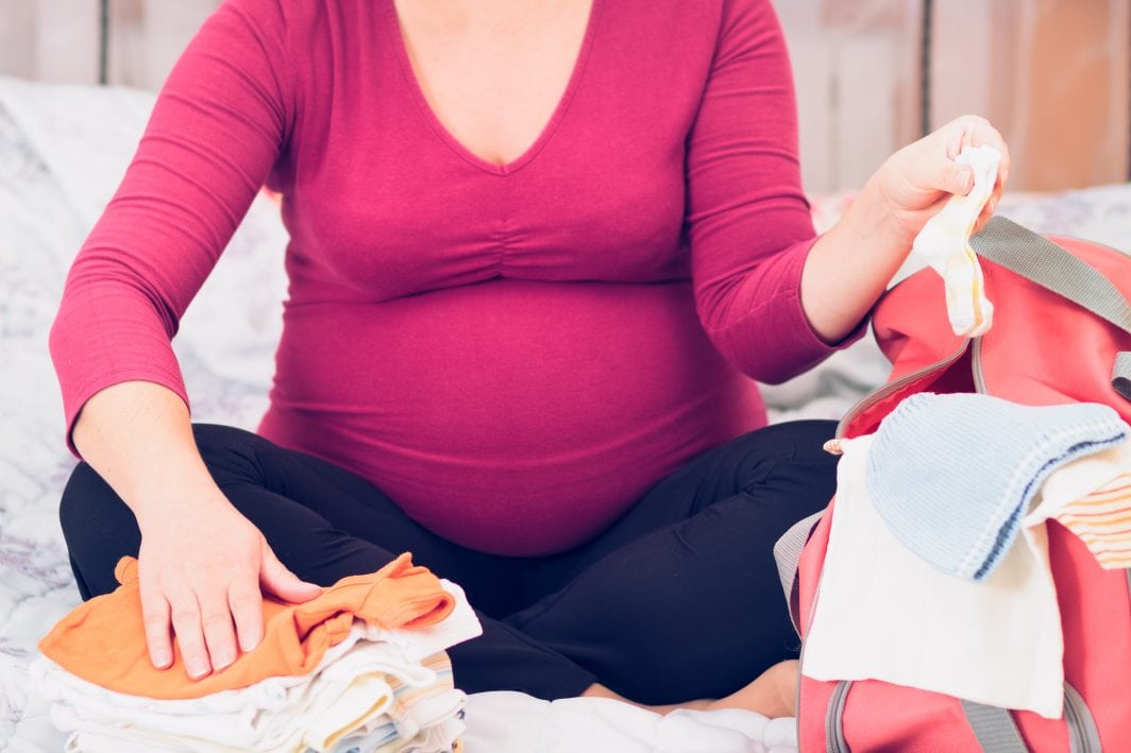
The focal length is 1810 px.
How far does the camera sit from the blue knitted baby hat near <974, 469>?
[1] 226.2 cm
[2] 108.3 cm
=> 2
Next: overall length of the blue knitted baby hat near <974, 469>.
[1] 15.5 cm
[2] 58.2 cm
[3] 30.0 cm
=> 1
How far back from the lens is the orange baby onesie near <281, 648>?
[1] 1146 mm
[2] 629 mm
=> 1
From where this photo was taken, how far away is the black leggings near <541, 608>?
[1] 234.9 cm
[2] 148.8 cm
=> 2
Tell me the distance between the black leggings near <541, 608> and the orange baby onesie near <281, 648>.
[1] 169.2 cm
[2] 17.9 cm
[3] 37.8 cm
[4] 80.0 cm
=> 3
